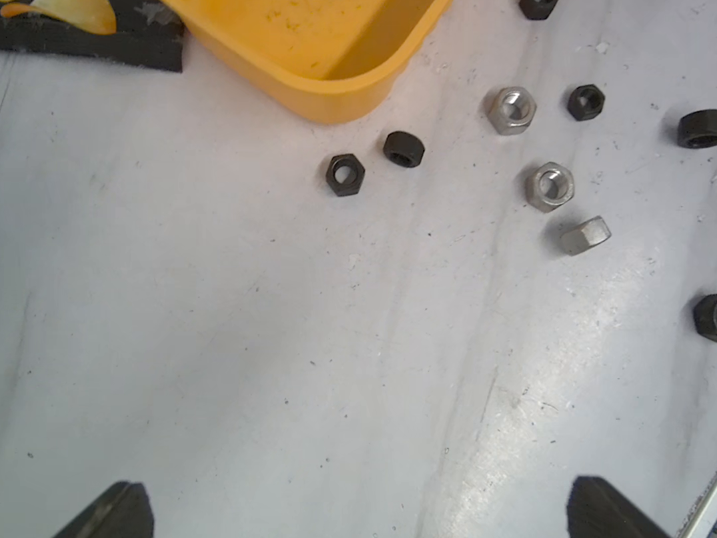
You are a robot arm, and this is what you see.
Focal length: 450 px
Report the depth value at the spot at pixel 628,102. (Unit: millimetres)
280 millimetres.
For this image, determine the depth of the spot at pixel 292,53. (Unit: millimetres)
262 millimetres.
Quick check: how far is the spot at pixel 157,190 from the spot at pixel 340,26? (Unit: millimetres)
143 millimetres.
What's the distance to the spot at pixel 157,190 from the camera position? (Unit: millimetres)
253 millimetres.
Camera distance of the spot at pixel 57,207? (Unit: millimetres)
248 millimetres.
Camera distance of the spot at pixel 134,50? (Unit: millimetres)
252 millimetres.
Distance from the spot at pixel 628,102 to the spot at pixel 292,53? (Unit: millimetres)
209 millimetres.
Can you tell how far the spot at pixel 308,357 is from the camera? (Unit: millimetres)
252 millimetres.
